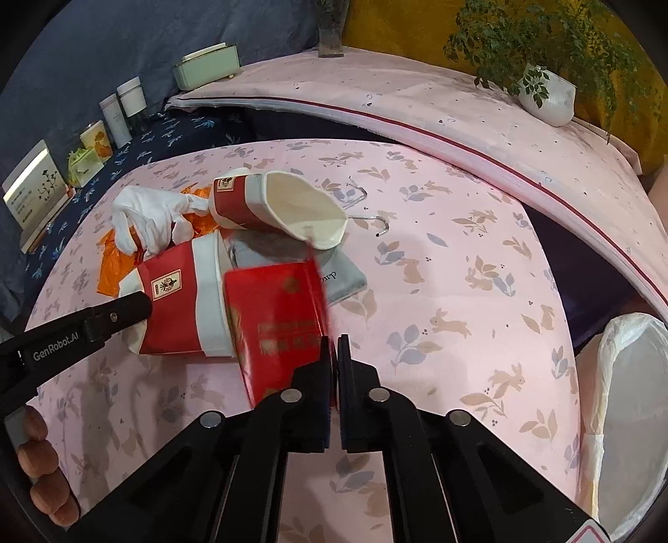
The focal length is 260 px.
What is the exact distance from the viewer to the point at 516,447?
4.20 inches

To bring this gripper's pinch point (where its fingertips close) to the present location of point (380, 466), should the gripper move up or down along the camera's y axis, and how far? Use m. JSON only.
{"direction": "down", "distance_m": 0.066}

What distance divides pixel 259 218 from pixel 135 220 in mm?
113

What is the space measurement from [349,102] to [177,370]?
37.5 cm

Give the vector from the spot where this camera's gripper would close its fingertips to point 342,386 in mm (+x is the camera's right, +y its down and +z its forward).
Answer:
(1, 0, -43)

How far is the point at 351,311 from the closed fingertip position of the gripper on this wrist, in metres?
0.045

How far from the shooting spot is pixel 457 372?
14.2 cm

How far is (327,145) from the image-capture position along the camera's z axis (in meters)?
0.297

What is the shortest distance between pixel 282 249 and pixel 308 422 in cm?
14.1

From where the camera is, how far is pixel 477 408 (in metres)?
0.127

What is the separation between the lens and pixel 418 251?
196 millimetres

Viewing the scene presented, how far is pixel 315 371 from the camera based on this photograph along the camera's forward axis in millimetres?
92

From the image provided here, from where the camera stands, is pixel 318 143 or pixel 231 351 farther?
pixel 318 143

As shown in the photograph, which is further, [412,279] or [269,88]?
[269,88]

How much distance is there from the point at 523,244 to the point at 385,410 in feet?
0.723

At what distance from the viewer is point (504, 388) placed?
0.430 feet

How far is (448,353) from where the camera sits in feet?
0.489

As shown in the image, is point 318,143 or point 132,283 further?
point 318,143

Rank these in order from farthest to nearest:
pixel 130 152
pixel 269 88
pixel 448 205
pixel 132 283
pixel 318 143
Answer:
pixel 130 152, pixel 269 88, pixel 318 143, pixel 448 205, pixel 132 283

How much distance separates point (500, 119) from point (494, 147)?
0.177m

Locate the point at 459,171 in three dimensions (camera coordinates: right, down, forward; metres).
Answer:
(0.150, -0.132, 0.266)

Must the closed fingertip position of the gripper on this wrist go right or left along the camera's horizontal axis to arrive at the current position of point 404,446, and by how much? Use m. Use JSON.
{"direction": "right", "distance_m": 0.017}

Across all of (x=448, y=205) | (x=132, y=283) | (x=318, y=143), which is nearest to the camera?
(x=132, y=283)

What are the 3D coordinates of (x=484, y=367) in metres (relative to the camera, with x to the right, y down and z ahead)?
(0.096, 0.056, 0.141)

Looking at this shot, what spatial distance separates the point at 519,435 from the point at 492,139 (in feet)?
1.005

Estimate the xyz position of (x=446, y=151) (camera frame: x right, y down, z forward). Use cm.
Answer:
(13.2, -15.4, 26.2)

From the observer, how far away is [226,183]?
155mm
